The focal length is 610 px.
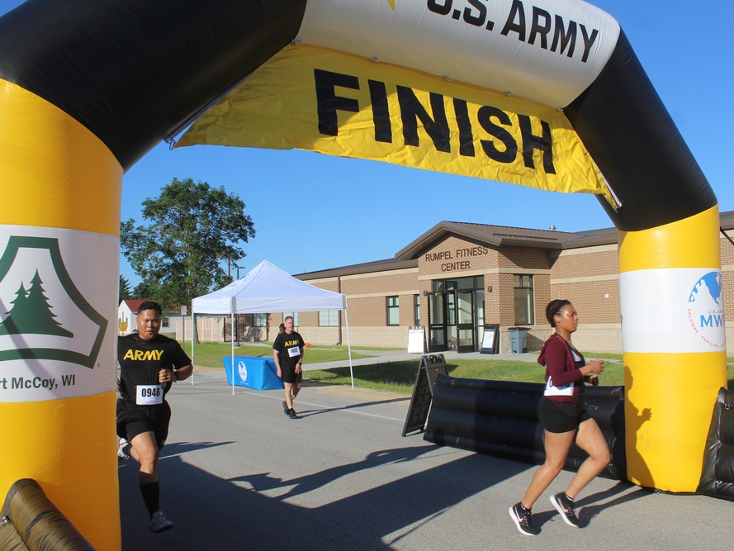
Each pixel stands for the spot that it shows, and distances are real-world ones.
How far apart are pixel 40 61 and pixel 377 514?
4.30 meters

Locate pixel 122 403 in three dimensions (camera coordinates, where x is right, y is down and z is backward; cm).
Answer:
(-200, 105, -501)

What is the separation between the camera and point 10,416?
2919 mm

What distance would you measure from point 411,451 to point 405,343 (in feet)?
74.5

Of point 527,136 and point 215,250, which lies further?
point 215,250

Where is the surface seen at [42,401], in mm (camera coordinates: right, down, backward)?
(-1583, 613, -2990)

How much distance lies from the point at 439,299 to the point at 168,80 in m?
24.2

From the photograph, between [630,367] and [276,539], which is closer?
[276,539]

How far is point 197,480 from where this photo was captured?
660 cm

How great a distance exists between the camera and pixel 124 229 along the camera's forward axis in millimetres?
46369

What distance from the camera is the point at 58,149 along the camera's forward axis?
3.13 meters

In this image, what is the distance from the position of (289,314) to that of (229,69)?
36.5 meters

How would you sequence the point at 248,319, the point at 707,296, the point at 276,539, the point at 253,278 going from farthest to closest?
the point at 248,319
the point at 253,278
the point at 707,296
the point at 276,539

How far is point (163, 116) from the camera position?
3624 millimetres

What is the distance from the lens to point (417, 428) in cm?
887

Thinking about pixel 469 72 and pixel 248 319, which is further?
pixel 248 319

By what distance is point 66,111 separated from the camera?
10.3ft

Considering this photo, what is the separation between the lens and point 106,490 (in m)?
3.31

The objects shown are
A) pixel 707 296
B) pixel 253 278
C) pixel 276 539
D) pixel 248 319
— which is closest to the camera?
pixel 276 539

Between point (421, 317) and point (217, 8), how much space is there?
24.4 metres

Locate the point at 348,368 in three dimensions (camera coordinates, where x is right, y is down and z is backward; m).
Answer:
(-0.63, 3.11, -20.24)

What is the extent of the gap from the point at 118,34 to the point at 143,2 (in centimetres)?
25

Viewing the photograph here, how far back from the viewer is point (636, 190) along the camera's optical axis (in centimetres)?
587
